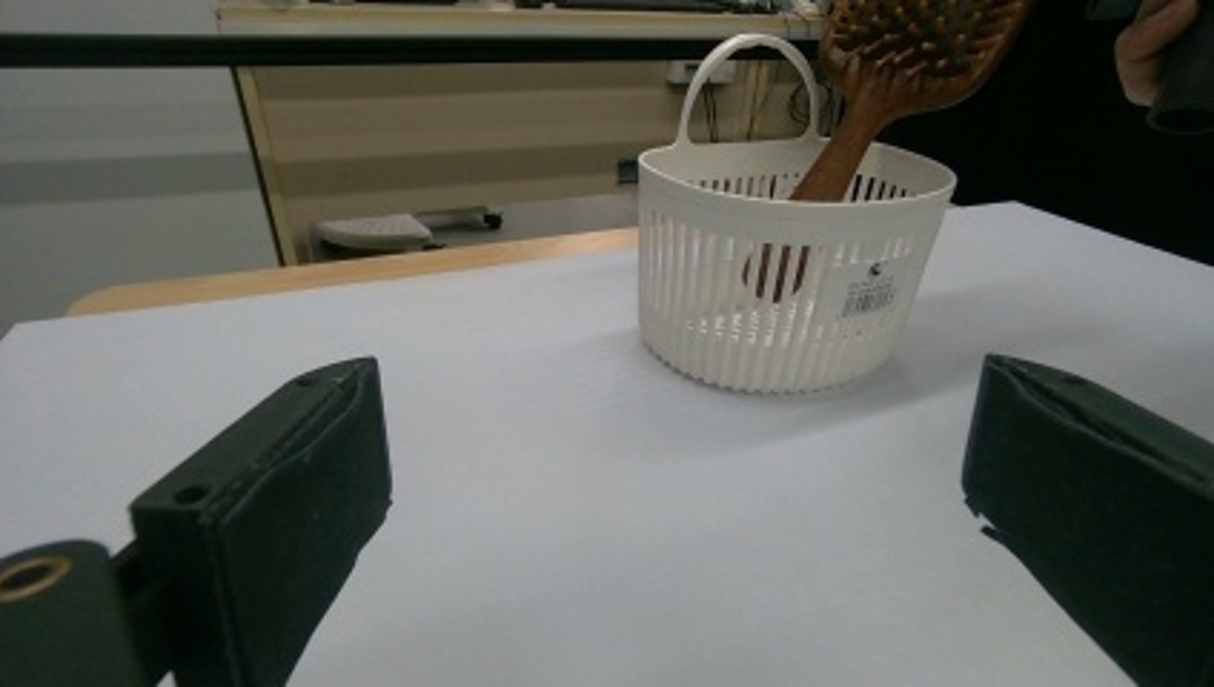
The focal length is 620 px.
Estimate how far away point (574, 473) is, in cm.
25.7
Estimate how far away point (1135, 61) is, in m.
0.259
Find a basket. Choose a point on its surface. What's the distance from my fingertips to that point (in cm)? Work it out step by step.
Where the fingertips would meet: pixel (660, 385), depth ≈ 11.4 cm
Basket: pixel (777, 279), depth ≈ 27.5 cm
Ahead = object depth − fingertip depth = 27.5 − 11.4 = 16.1 cm
Right of the fingertips ≈ 6.5 cm
Down from the fingertips ≈ -3.6 cm
Straight-line distance = √(ahead² + right² + down²) = √(16.1² + 6.5² + (-3.6)²) = 17.7 cm
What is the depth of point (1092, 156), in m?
0.972
